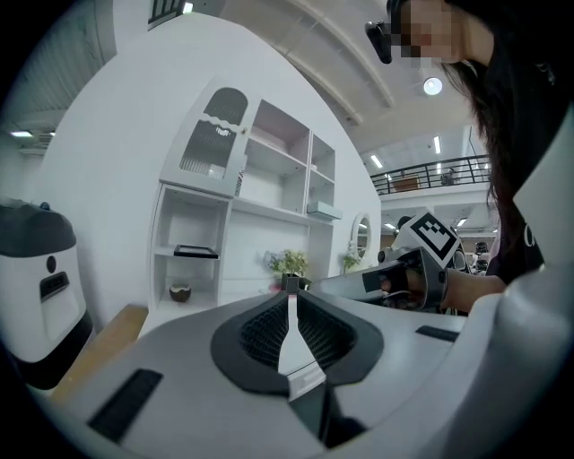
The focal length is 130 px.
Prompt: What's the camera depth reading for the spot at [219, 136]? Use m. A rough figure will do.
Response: 0.5 m.

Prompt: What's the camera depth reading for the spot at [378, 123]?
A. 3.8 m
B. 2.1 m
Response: A.

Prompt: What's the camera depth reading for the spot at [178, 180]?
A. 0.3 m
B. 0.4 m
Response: B.

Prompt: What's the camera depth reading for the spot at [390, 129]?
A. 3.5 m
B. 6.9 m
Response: A.

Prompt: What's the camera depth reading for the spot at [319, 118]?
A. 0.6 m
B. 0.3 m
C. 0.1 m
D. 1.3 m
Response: D.

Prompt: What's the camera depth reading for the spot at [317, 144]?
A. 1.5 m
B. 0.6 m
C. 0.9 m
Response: C.

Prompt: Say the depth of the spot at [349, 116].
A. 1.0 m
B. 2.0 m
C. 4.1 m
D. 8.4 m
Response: C.

